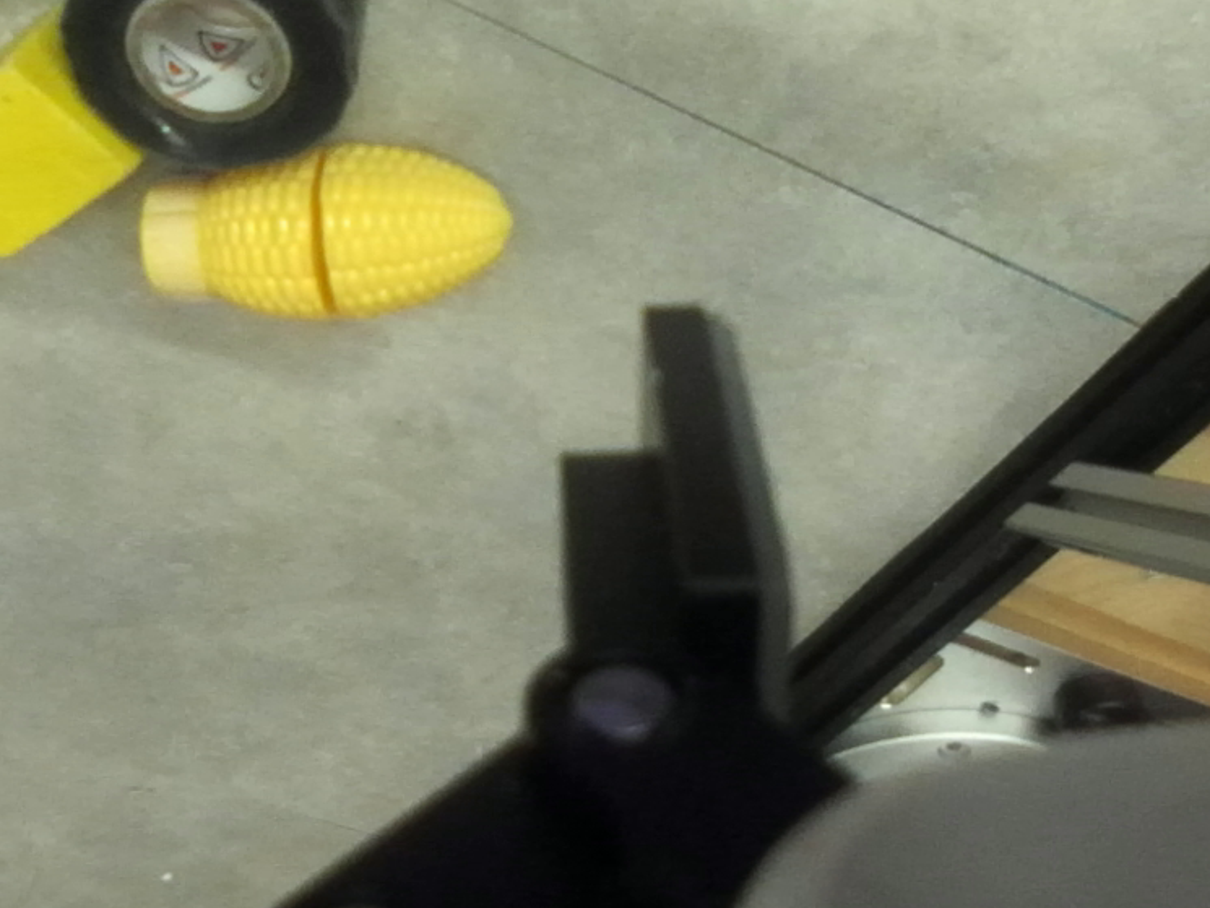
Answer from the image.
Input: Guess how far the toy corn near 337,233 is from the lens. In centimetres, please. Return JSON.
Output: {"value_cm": 36.2}
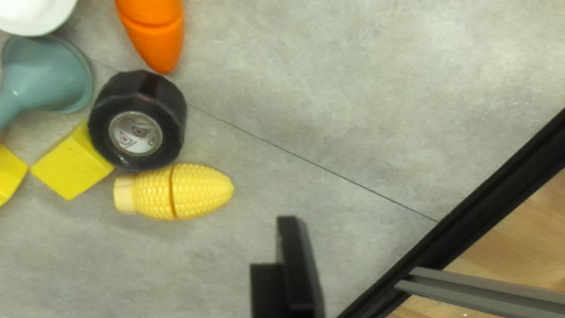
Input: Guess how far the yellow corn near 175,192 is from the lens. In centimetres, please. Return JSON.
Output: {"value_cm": 36.2}
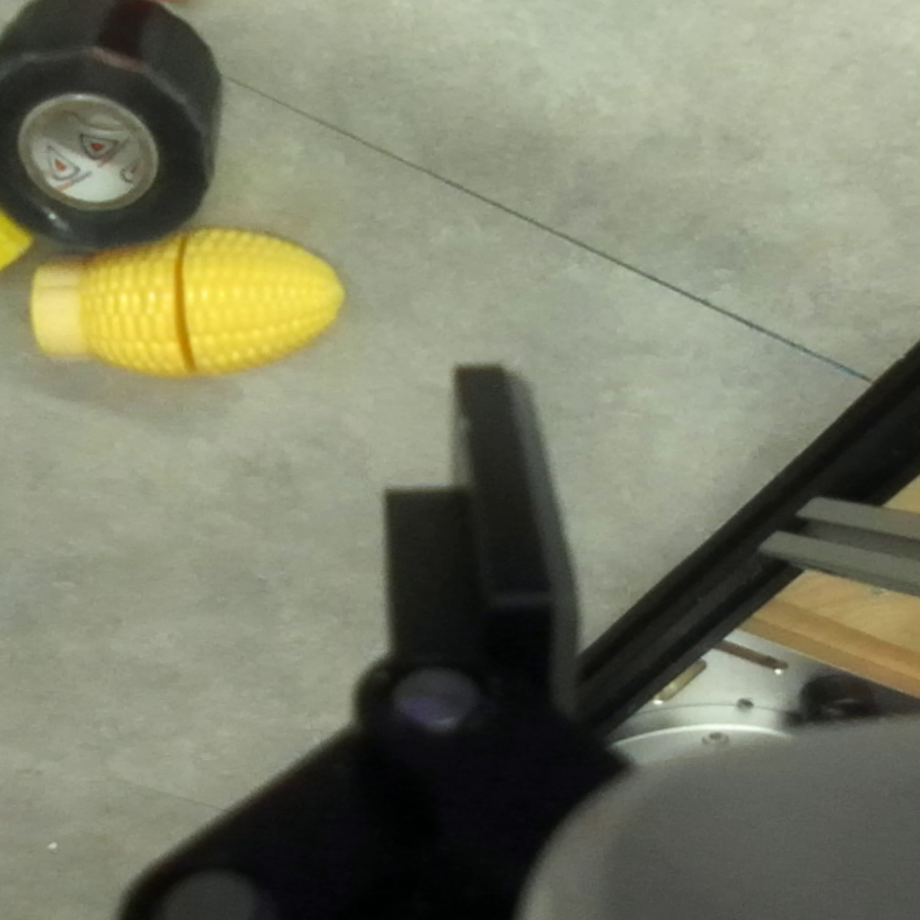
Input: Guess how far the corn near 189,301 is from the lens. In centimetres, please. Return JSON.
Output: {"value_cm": 36.2}
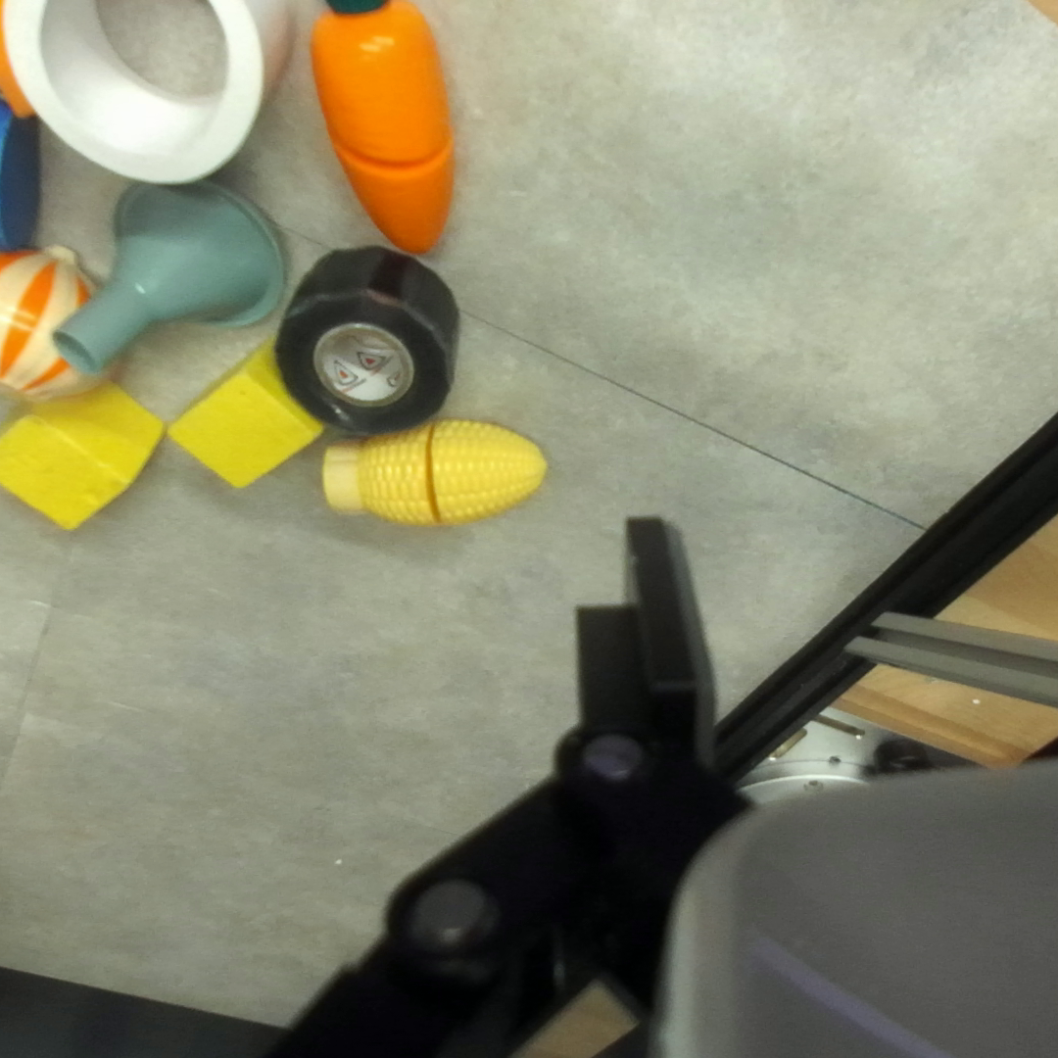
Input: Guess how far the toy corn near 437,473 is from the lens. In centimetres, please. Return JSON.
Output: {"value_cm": 36.2}
